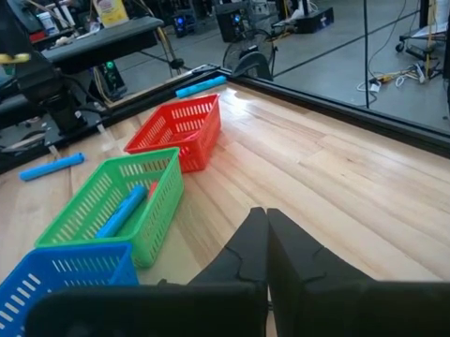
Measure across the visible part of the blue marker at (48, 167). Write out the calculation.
Physical span: about 12.4 cm
Edges: (20, 177), (84, 156)
Span in the image = sqrt((84 - 20)^2 + (177 - 156)^2) = 67 px
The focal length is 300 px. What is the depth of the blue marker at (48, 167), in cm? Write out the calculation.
Distance = focal length * physical span / span in the image = 300 * 12.4 / 67 = 55.5 cm
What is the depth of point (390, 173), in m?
0.33
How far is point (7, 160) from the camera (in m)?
0.64
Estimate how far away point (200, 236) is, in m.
0.32
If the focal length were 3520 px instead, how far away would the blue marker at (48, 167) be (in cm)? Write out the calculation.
Distance = focal length * physical span / span in the image = 3520 * 12.4 / 67 = 651.5 cm
